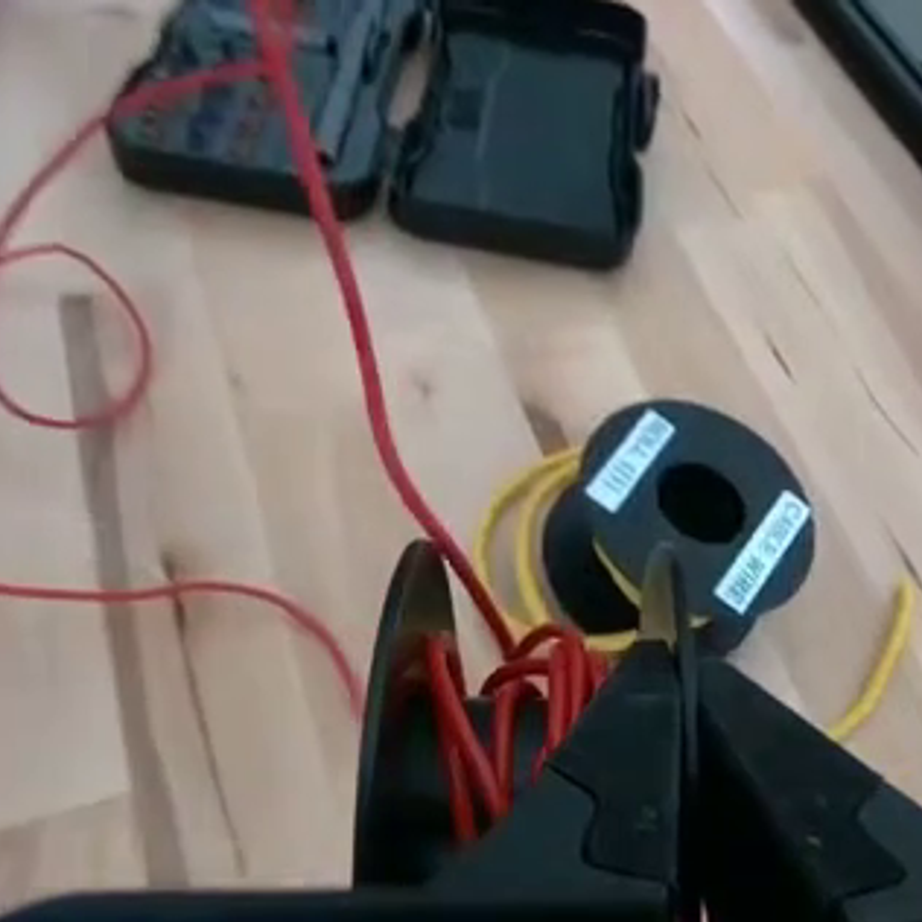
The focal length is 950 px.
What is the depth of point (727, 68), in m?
0.445
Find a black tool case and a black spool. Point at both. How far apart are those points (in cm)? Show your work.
Black tool case: at (514, 170), depth ~ 36.4 cm
Black spool: at (701, 494), depth ~ 25.8 cm
Difference in the image plane ~ 14.2 cm
Depth difference = 36.4 - 25.8 = 10.6 cm
Distance = sqrt(difference in the image plane**2 + depth difference**2) = sqrt(14.2**2 + 10.6**2) = 17.7 cm
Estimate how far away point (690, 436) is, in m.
0.259
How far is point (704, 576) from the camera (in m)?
0.237
